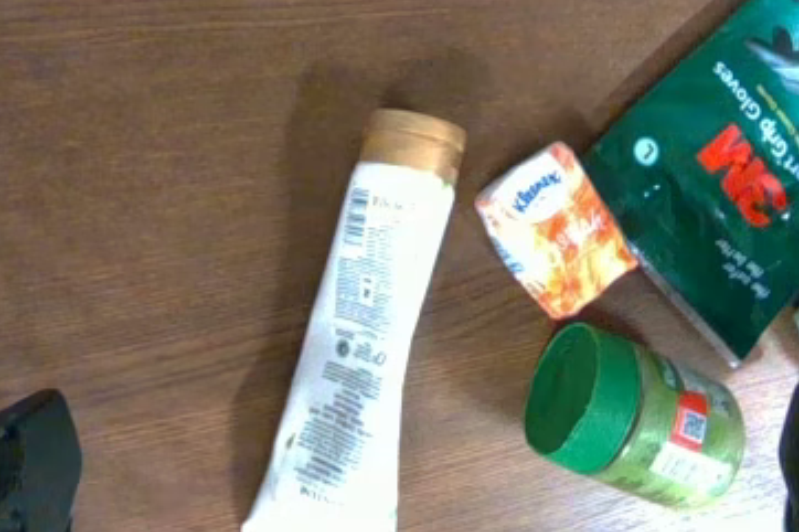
If this photo were printed and then turned round through a half circle, which side would the green ribbed cap located at x=581, y=405 be on, right or left? left
If the green ribbed cap located at x=581, y=405 were knocked directly away from the tan cap located at x=411, y=140, would it slide toward the right or left edge of the picture? right
Assuming the lens faces north, is the tan cap located at x=411, y=140 east or west of the orange packet located at x=557, y=239? west
